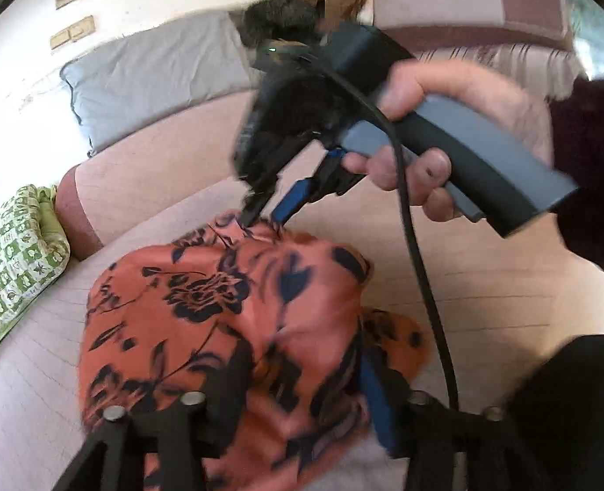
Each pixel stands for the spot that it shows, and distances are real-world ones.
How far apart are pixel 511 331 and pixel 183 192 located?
68.2cm

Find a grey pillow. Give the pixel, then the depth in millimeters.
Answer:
(150, 94), 590 millimeters

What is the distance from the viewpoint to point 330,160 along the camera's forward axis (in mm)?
169

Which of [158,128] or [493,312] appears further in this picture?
[158,128]

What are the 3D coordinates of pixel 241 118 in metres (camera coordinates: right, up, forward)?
(-0.167, 0.359, 0.676)

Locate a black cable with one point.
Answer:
(426, 283)

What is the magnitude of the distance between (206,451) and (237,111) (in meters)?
0.77

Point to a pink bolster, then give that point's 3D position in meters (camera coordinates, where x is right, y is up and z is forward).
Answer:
[80, 209], at (-0.543, 0.107, 0.486)

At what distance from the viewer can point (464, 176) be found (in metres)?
0.11

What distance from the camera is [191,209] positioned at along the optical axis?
52.0 centimetres

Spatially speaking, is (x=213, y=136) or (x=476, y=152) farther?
(x=213, y=136)

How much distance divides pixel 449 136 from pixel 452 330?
0.17 metres

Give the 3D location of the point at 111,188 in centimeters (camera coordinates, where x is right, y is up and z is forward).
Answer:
(-46.5, 15.4, 52.4)

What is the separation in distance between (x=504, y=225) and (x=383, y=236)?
9.34 inches

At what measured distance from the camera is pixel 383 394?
0.251 ft

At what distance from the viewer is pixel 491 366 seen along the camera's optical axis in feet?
0.53

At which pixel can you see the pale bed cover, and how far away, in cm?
(458, 292), 23.1 cm

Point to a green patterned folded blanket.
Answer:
[6,279]

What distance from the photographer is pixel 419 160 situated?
0.12 m

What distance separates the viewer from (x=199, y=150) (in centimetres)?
62.3

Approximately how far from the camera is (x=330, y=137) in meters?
0.16

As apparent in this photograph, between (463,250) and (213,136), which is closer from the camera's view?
(463,250)
